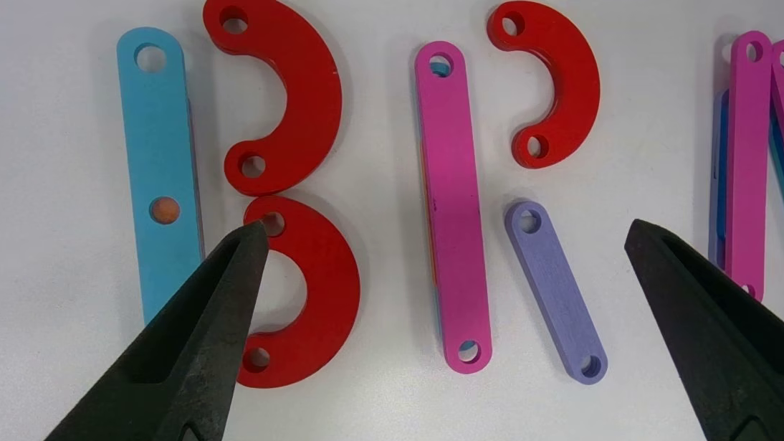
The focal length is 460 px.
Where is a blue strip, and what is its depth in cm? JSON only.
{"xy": [153, 92], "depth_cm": 15.4}
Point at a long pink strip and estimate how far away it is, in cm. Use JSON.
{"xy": [749, 102], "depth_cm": 21.3}
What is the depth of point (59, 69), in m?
0.159
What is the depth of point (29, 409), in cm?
16.1
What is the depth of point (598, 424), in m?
0.215
